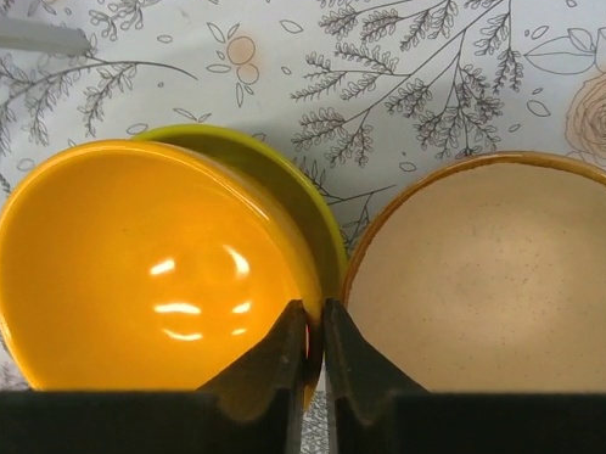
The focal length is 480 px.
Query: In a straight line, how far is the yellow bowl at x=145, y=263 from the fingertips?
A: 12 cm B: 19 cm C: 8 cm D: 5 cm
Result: C
